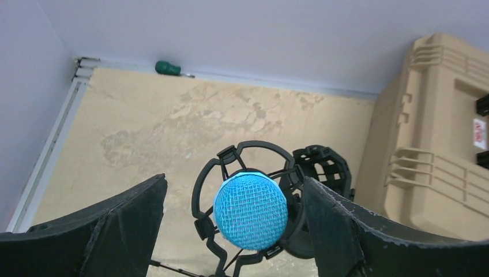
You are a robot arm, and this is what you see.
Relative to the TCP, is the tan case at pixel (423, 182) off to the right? Yes
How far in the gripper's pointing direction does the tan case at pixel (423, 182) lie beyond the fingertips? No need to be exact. About 10 cm
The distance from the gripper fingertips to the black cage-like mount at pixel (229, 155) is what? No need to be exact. About 6 cm
